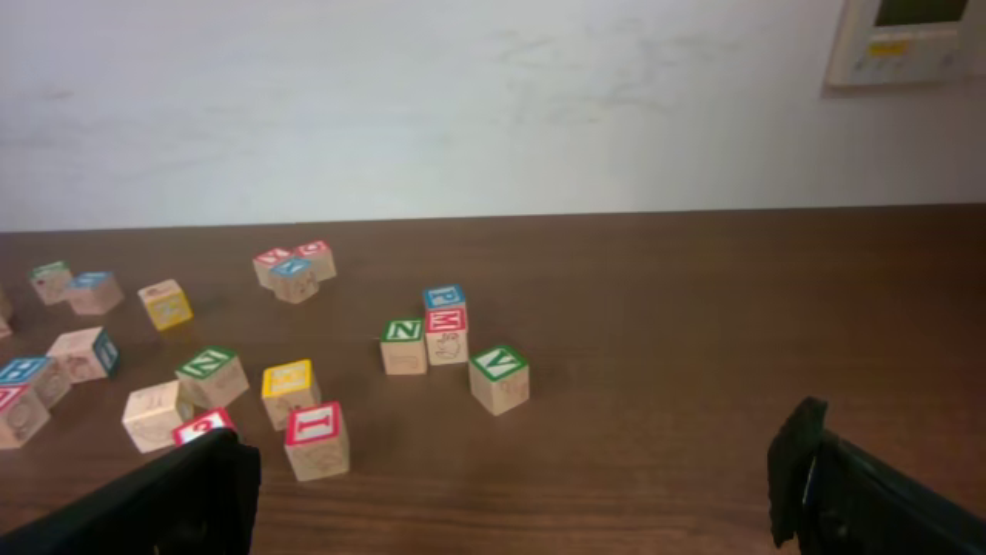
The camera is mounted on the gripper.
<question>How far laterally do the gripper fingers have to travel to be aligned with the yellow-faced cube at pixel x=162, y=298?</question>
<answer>Left by 29.1 cm.</answer>
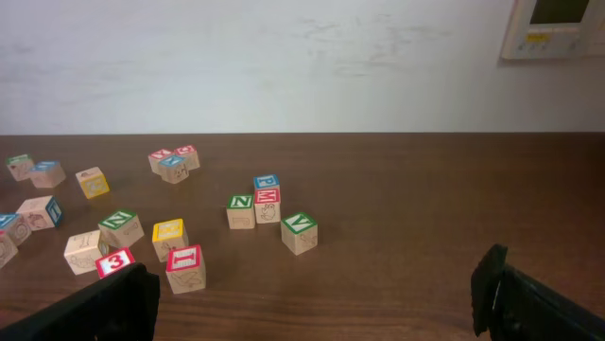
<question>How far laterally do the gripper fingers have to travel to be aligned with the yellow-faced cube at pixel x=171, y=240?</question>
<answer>Left by 13.6 cm.</answer>
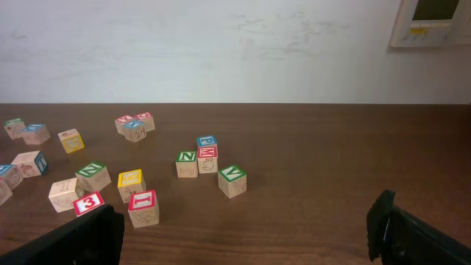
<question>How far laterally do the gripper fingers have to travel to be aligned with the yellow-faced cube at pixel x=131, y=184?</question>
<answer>Left by 13.8 cm.</answer>
